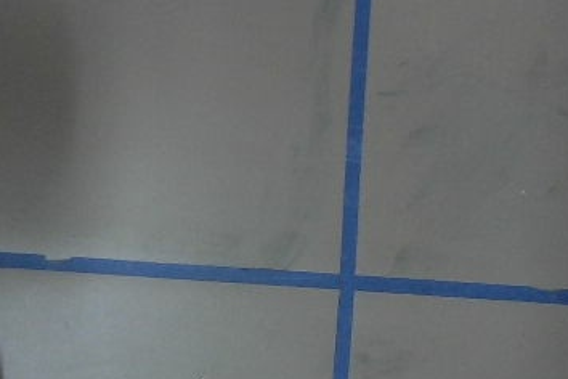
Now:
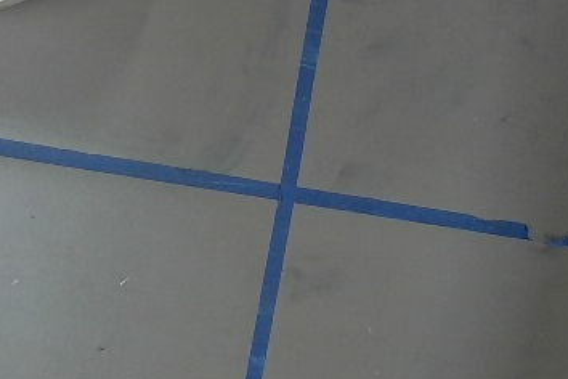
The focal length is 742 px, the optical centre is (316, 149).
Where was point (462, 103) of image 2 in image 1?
[508, 178]
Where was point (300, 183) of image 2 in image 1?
[359, 272]
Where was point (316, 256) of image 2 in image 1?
[382, 340]
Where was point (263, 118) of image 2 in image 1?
[317, 213]
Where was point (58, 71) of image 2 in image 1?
[126, 190]
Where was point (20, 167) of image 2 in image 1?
[99, 282]
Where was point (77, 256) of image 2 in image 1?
[158, 359]
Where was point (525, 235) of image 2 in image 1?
out of view
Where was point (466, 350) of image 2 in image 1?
out of view
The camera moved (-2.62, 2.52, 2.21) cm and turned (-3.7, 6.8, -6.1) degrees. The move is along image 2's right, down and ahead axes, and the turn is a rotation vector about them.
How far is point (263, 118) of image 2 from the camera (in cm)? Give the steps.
In image 1: (317, 213)
Lens distortion: small
Without the rotation = (317, 213) rotated by (3.7, -6.8, 6.1) degrees = (225, 160)
Parallax in y = 160 - 118 = 42 px
Pixels from centre = 160 - 149 = 11 px
Depth = (focal length × move down - pixels from centre × move ahead) / parallax = (742 × 2.52 - 11 × 2.21) / 42 = (1869.84 - 24.31) / 42 = 1845.53 / 42 = 43.9 cm
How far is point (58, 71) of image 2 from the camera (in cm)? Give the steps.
In image 1: (126, 190)
Lens distortion: small
Without the rotation = (126, 190) rotated by (3.7, -6.8, 6.1) degrees = (28, 117)
Parallax in y = 117 - 71 = 46 px
Pixels from centre = 117 - 149 = -32 px
Depth = (focal length × move down - pixels from centre × move ahead) / parallax = (742 × 2.52 - (-32) × 2.21) / 46 = (1869.84 - (-70.72)) / 46 = 1940.56 / 46 = 42.2 cm
